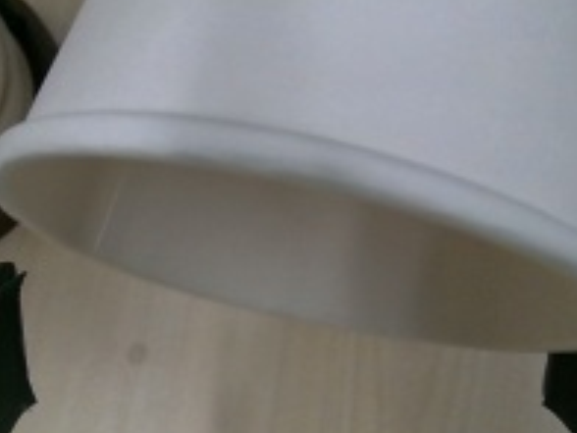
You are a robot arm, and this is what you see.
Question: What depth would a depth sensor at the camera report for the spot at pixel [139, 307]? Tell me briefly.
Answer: The depth of the spot at pixel [139, 307] is 19.3 cm.

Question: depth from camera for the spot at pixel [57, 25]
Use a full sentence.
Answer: Judging by eye, the spot at pixel [57, 25] is 22.3 cm from the camera.

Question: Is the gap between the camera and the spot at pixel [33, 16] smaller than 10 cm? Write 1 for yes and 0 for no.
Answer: 0

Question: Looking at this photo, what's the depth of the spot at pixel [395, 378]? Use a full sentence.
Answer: The distance between the lens and the spot at pixel [395, 378] is 18.8 cm.

